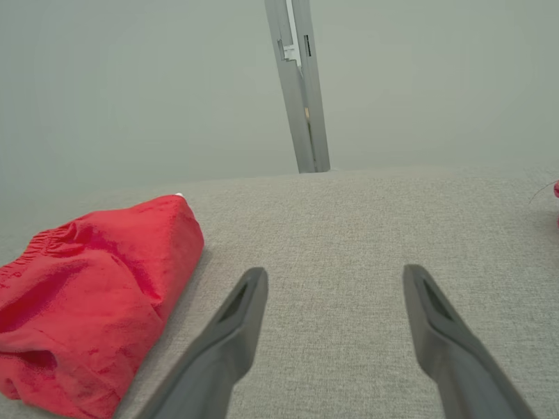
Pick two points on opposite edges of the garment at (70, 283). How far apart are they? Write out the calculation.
Physical size ≈ 14.1 cm
Opposite edges: (12, 399), (107, 210)
Size in the image = √((107 − 12)² + (399 − 210)²) = 212 px
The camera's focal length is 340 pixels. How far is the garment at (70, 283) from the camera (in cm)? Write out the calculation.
Distance = focal length × physical size / size in the image = 340 × 14.1 / 212 = 22.6 cm
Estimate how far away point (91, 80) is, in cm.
71.6
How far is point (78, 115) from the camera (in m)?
0.768
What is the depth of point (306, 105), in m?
0.697
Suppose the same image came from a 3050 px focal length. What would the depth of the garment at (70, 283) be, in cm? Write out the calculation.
Distance = focal length × physical size / size in the image = 3050 × 14.1 / 212 = 202.9 cm
